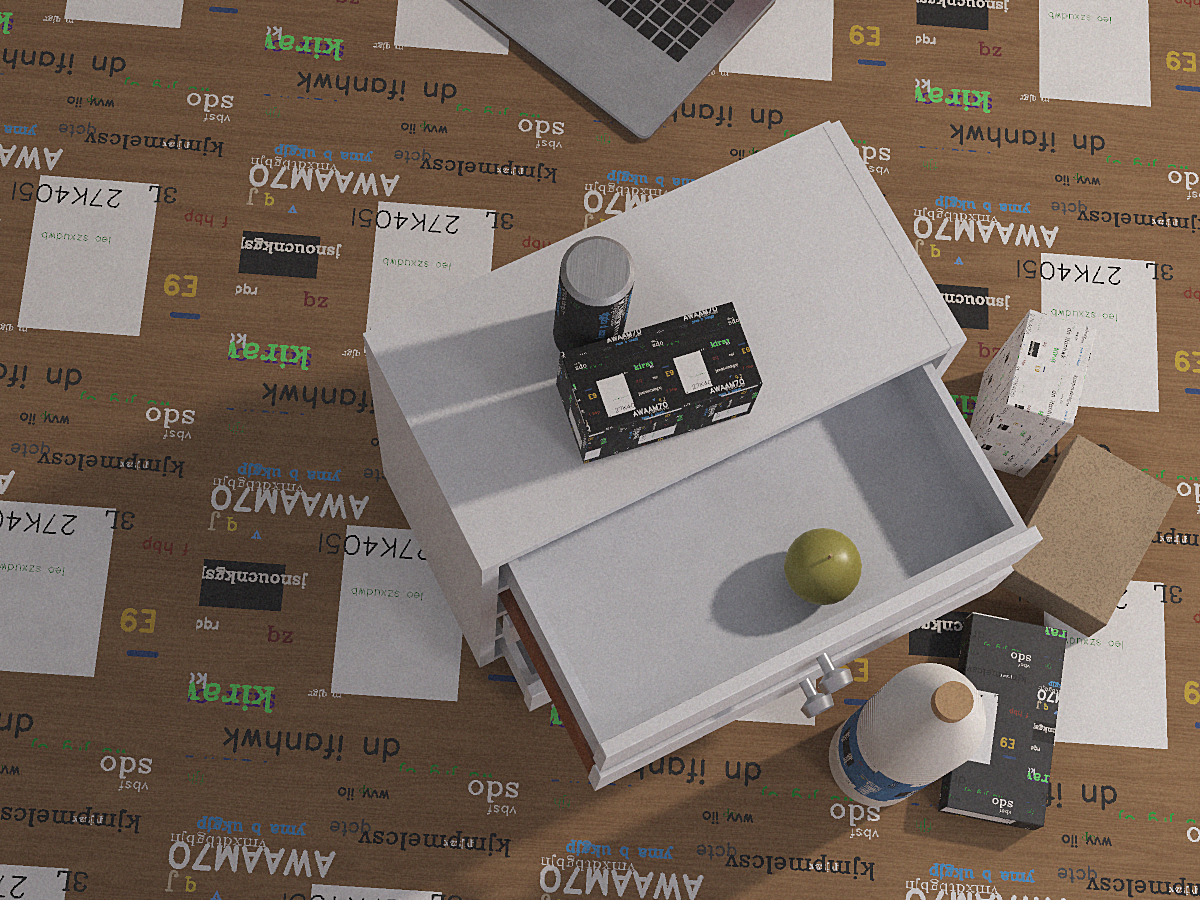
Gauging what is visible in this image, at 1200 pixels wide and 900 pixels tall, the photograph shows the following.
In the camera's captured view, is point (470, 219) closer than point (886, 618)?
No

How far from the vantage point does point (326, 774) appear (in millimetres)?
1804

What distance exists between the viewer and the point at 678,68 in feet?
6.616

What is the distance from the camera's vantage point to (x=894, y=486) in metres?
1.608

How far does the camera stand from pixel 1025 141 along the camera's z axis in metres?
2.030

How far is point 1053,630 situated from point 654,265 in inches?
22.30

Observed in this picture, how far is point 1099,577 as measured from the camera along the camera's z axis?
1.842 meters

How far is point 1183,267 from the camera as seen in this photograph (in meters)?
2.000

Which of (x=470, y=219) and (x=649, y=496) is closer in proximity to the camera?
(x=649, y=496)

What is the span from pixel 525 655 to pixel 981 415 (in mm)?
482

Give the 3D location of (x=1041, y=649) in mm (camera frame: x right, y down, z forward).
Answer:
(405, 183, 1841)

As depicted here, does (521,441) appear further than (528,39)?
No

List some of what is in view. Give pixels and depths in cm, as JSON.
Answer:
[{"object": "bottle", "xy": [907, 735], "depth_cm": 158.7}]

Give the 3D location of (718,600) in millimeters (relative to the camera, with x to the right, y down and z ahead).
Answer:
(93, 118, 1572)

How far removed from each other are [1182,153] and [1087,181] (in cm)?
10.6

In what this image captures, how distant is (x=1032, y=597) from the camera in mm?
1874

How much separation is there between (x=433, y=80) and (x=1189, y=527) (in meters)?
0.859

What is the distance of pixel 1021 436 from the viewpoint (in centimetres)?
182.7
